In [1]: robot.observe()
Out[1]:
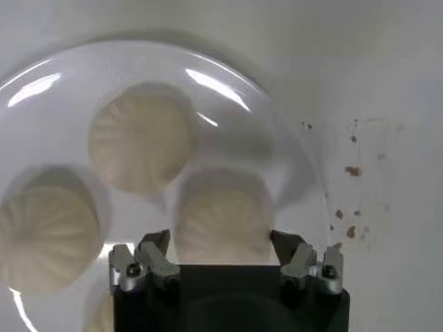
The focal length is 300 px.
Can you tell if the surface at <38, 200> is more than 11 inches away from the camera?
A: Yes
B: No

B: No

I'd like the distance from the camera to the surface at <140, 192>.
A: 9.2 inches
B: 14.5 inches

A: 9.2 inches

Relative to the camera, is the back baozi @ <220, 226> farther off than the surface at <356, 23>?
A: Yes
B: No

B: No

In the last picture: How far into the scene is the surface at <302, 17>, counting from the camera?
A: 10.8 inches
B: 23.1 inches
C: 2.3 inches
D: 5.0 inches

A: 10.8 inches

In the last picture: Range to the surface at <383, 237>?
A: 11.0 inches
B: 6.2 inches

A: 11.0 inches

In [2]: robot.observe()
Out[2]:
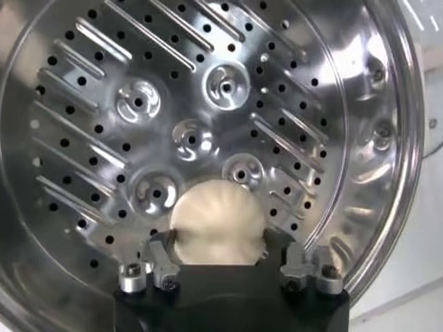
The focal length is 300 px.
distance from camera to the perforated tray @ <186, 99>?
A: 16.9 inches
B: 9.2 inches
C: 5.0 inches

B: 9.2 inches

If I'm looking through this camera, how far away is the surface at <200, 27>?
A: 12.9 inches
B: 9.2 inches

B: 9.2 inches

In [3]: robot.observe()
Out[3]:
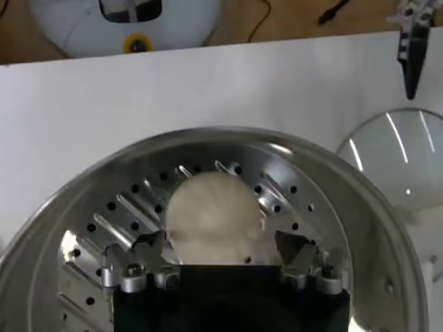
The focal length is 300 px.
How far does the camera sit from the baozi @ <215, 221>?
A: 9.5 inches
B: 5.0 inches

A: 9.5 inches

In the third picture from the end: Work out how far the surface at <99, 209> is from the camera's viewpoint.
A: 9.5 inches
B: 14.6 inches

A: 9.5 inches

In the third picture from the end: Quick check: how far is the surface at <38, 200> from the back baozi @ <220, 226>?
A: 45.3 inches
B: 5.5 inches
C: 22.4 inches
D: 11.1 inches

B: 5.5 inches

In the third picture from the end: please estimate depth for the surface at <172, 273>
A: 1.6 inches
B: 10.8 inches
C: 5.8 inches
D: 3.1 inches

C: 5.8 inches

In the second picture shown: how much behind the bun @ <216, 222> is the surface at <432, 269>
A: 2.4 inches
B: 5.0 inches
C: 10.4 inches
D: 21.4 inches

C: 10.4 inches

